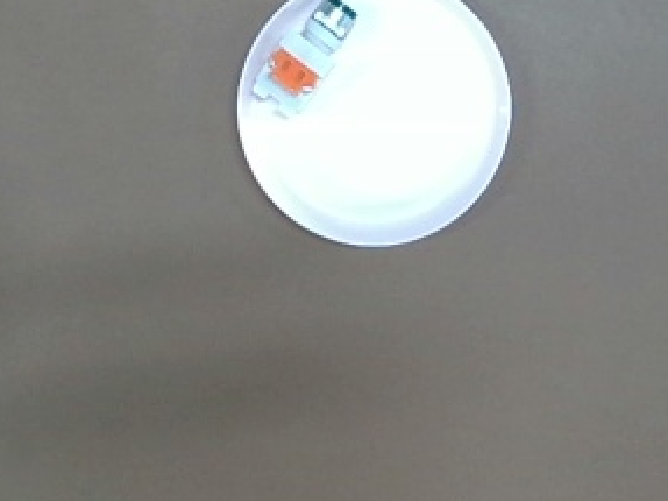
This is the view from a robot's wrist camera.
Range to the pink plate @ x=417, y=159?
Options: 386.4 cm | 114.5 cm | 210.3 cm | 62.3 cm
62.3 cm
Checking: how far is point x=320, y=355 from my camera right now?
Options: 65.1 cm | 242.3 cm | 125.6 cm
65.1 cm
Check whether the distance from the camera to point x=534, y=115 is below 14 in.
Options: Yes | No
No
